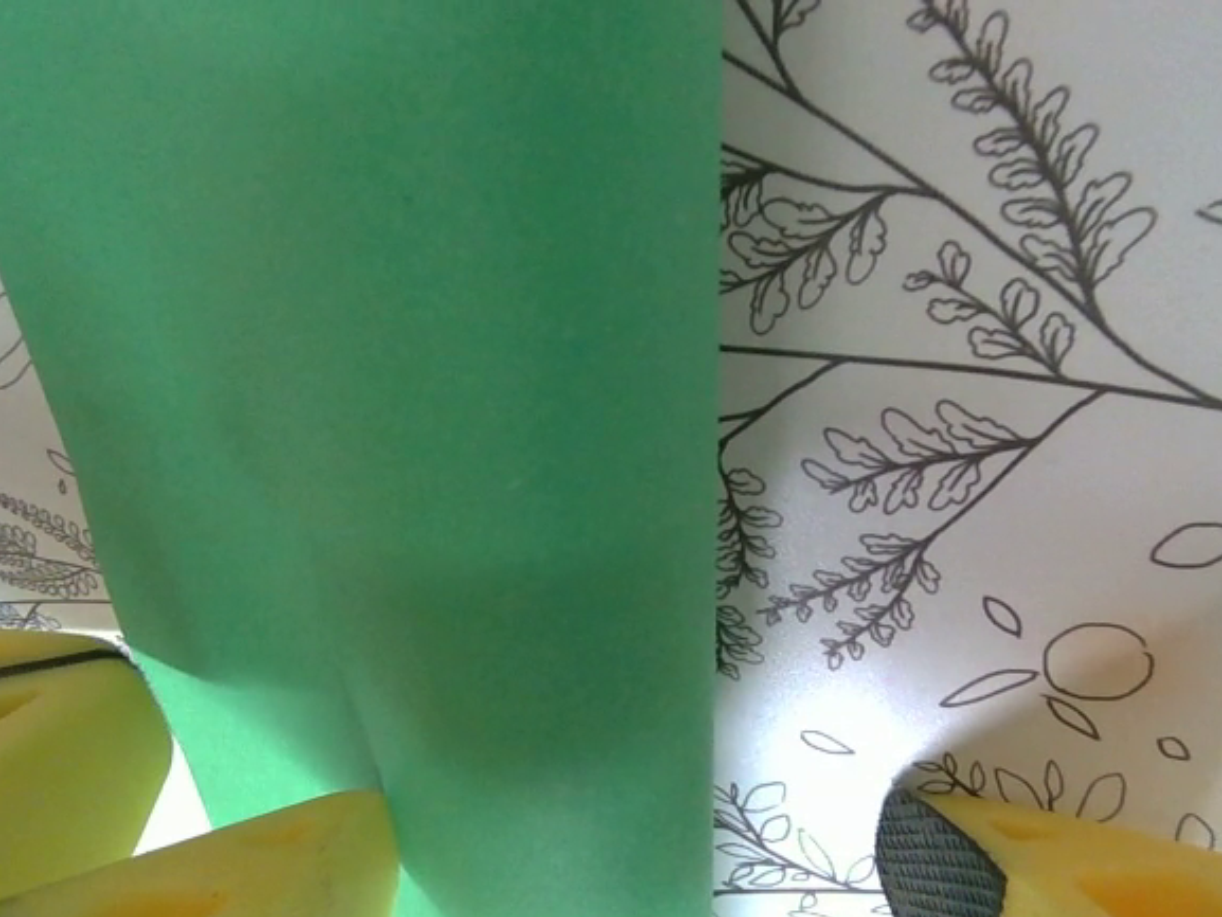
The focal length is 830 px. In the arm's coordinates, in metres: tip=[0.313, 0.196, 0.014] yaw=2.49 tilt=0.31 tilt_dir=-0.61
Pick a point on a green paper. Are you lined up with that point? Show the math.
Green paper: pixel (356, 265)
Where the gripper would land: (654, 822)
Gap right in the picture ~ -0.021 m
Gap up in the picture ~ 0.062 m
Picture right, in the arm's axes = (cos(yaw), sin(yaw)) = (cos(2.49), sin(2.49)) = (-0.795, 0.606)
Picture up, in the arm's axes = (-sin(yaw), cos(yaw)) = (-0.606, -0.795)
Move = gap right * picture right + gap up * picture up = -0.021 * (-0.795, 0.606) + 0.062 * (-0.606, -0.795) = (-0.021, -0.062) m
New position = tip + move = (0.313, 0.196) + (-0.021, -0.062) = (0.292, 0.134) m
Distance to move = sqrt((-0.021)**2 + (-0.062)**2) = 0.065 m
Lined up (within 0.02 m)? 0.065 >= 0.02, so no
